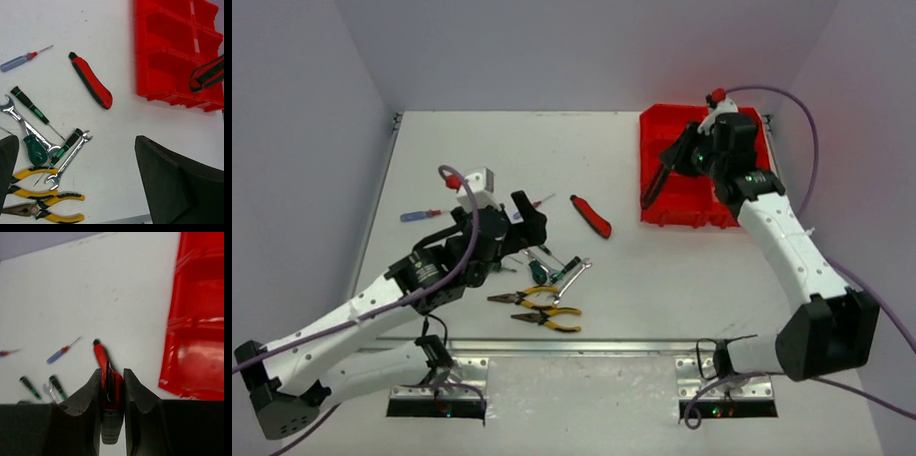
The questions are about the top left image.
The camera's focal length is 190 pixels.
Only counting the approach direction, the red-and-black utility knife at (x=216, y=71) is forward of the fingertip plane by 7 inches.
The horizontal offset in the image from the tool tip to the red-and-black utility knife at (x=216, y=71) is 9 inches right.
